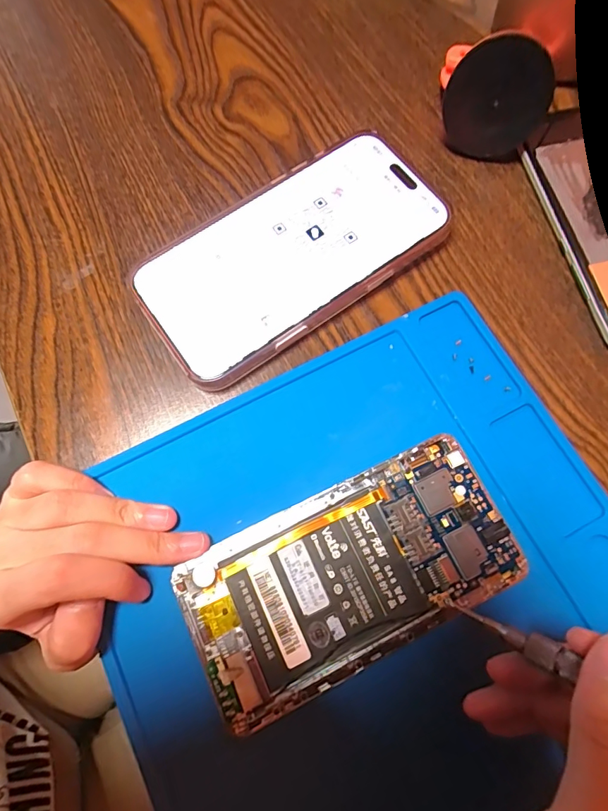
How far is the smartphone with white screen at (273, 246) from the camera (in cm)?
23.0
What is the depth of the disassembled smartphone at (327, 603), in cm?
18.4
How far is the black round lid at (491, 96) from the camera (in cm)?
23.7
